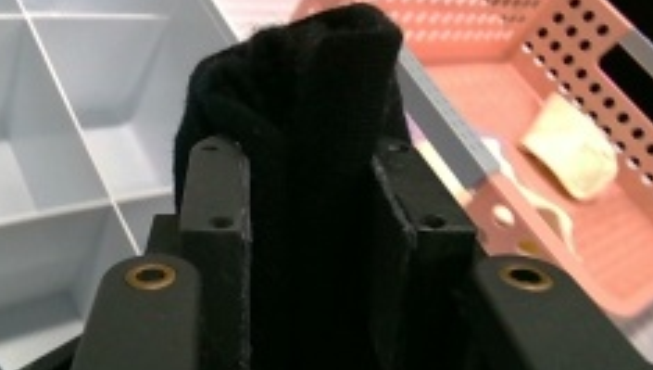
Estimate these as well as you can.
the spot at pixel column 565, row 31 depth from viewpoint	0.50 metres.
the spot at pixel column 637, row 268 range from camera	0.43 metres.
the spot at pixel column 437, row 257 depth (from camera)	0.08 metres.
the spot at pixel column 559, row 262 depth estimate	0.23 metres.
depth of the spot at pixel column 390, row 260	0.08 metres.
the spot at pixel column 376, row 93 depth	0.09 metres.
3D dist the spot at pixel column 559, row 262 to the spot at pixel column 437, row 257	0.17 metres.
estimated depth of the spot at pixel column 279, row 312	0.10 metres.
